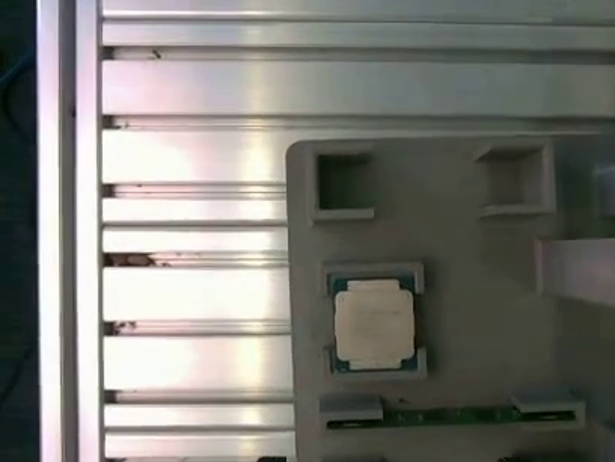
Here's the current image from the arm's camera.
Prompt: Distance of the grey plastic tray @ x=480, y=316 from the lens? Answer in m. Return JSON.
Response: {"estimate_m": 0.33}

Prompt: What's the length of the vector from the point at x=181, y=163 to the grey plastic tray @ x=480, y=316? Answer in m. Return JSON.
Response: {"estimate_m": 0.19}

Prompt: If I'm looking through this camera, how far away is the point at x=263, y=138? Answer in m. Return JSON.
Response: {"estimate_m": 0.35}

